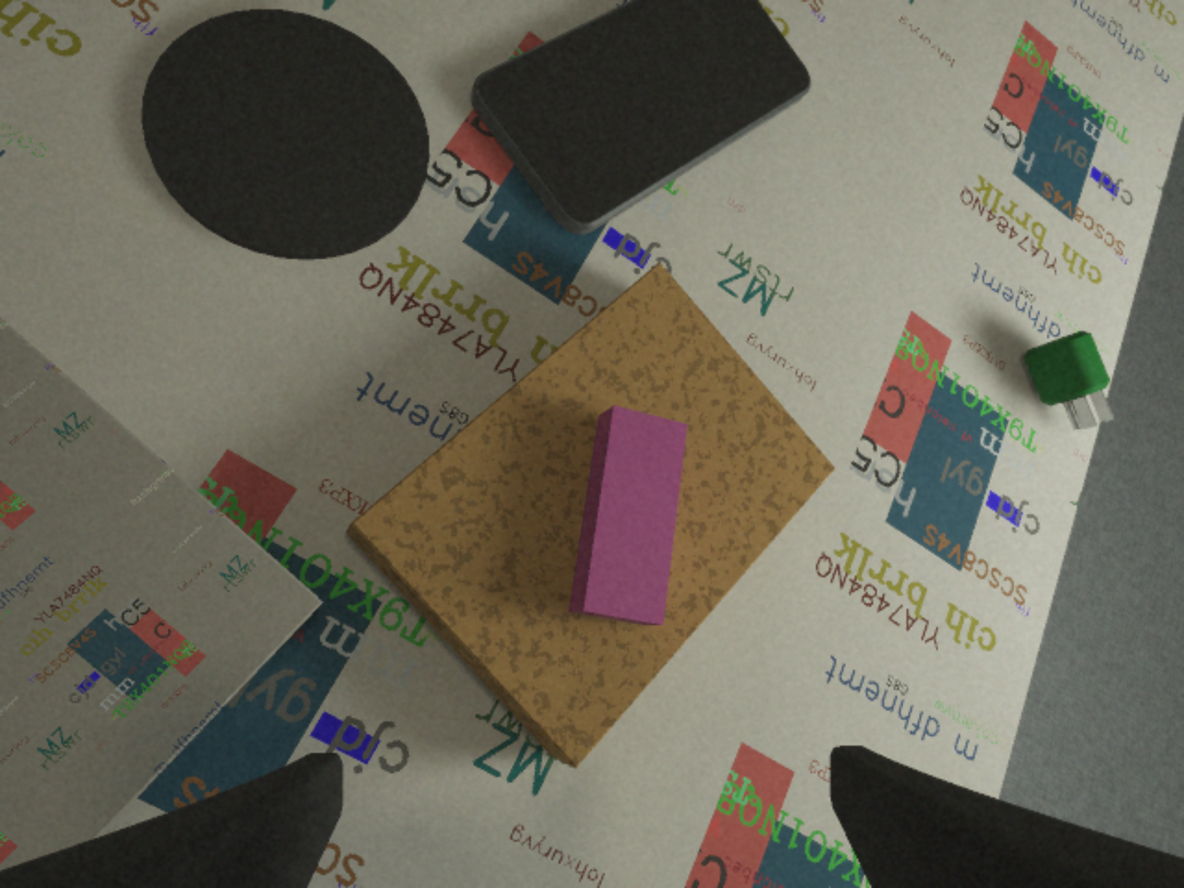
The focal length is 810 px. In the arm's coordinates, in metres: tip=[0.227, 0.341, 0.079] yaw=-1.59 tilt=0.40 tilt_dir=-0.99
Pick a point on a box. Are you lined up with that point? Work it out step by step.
Box: at (528, 505)
Spot straight below the gripper: (441, 704)
Error right in the image ≈ 0.023 m
Error up in the image ≈ 0.067 m
Image right, in the arm's axes = (cos(yaw), sin(yaw)) = (cos(-1.59), sin(-1.59)) = (-0.019, -1.000)
Image up, in the arm's axes = (-sin(yaw), cos(yaw)) = (1.000, -0.019)
Move = error right · image right + error up · image up = 0.023 · (-0.019, -1.000) + 0.067 · (1.000, -0.019) = (0.067, -0.024) m
Target = tip + move = (0.227, 0.341) + (0.067, -0.024) = (0.294, 0.317) m
Length of the move = √(0.067² + (-0.024)²) = 0.071 m
Lined up (within 0.02 m)? 0.071 ≥ 0.02, so no
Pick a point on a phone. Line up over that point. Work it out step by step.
Phone: at (637, 100)
Spot straight below the gripper: (441, 704)
Error right in the image ≈ 0.075 m
Error up in the image ≈ 0.249 m
Image right, in the arm's axes = (cos(yaw), sin(yaw)) = (cos(-1.59), sin(-1.59)) = (-0.019, -1.000)
Image up, in the arm's axes = (-sin(yaw), cos(yaw)) = (1.000, -0.019)
Move = error right · image right + error up · image up = 0.075 · (-0.019, -1.000) + 0.249 · (1.000, -0.019) = (0.248, -0.080) m
Target = tip + move = (0.227, 0.341) + (0.248, -0.080) = (0.475, 0.261) m
Length of the move = √(0.248² + (-0.080)²) = 0.261 m
Lined up already (within 0.02 m)? 0.261 ≥ 0.02, so no
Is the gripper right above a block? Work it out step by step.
Block: at (629, 518)
Spot straight below the gripper: (441, 704)
Error right in the image ≈ 0.054 m
Error up in the image ≈ 0.062 m
Image right, in the arm's axes = (cos(yaw), sin(yaw)) = (cos(-1.59), sin(-1.59)) = (-0.019, -1.000)
Image up, in the arm's axes = (-sin(yaw), cos(yaw)) = (1.000, -0.019)
Move = error right · image right + error up · image up = 0.054 · (-0.019, -1.000) + 0.062 · (1.000, -0.019) = (0.061, -0.055) m
Target = tip + move = (0.227, 0.341) + (0.061, -0.055) = (0.288, 0.286) m
Length of the move = √(0.061² + (-0.055)²) = 0.082 m
Lined up (within 0.02 m)? 0.082 ≥ 0.02, so no
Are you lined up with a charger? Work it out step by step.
Charger: at (1072, 378)
Spot straight below the gripper: (441, 704)
Error right in the image ≈ 0.291 m
Error up in the image ≈ 0.141 m
Image right, in the arm's axes = (cos(yaw), sin(yaw)) = (cos(-1.59), sin(-1.59)) = (-0.019, -1.000)
Image up, in the arm's axes = (-sin(yaw), cos(yaw)) = (1.000, -0.019)
Move = error right · image right + error up · image up = 0.291 · (-0.019, -1.000) + 0.141 · (1.000, -0.019) = (0.135, -0.294) m
Target = tip + move = (0.227, 0.341) + (0.135, -0.294) = (0.362, 0.047) m
Length of the move = √(0.135² + (-0.294)²) = 0.324 m
Lined up (within 0.02 m)? 0.324 ≥ 0.02, so no
